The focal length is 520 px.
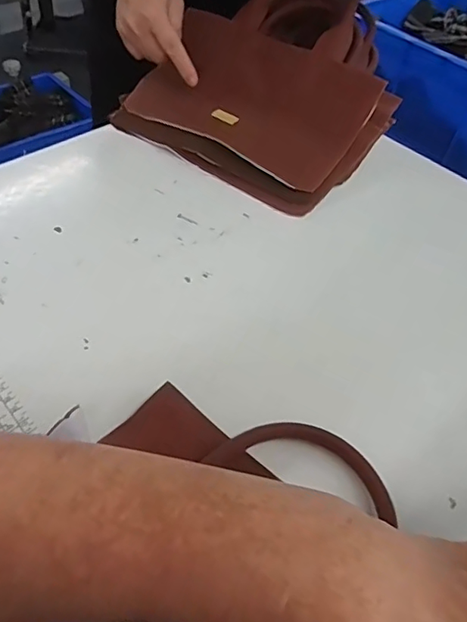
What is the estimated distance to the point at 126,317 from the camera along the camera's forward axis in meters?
0.398

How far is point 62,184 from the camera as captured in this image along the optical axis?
1.623ft

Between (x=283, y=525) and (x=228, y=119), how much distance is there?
0.456 m

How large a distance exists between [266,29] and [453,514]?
0.534 meters

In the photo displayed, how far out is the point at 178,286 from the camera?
0.425 m

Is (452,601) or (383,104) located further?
(383,104)

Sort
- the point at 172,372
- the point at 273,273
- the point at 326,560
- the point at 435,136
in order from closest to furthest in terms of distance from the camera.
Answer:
the point at 326,560 → the point at 172,372 → the point at 273,273 → the point at 435,136

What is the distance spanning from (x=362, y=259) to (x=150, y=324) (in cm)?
20.2

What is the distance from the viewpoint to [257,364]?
15.14 inches

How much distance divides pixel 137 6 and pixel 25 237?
0.902 ft

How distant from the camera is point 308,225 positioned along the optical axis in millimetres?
487

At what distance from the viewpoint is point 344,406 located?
1.229 feet

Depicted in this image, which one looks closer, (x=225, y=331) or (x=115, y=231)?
(x=225, y=331)

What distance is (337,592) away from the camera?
0.571ft

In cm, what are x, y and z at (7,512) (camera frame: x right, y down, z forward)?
(-8.4, 7.5, 19.0)

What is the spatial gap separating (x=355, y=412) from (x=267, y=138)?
301mm

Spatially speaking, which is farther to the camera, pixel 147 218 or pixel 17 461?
pixel 147 218

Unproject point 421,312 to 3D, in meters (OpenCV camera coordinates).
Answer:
(0.156, 0.001, 0.433)

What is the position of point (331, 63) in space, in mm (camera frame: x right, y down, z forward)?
(104, -261, 546)

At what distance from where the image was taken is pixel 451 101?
3.234 feet

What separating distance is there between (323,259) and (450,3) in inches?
40.89

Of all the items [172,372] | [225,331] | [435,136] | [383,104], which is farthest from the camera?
[435,136]

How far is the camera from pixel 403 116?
42.83 inches
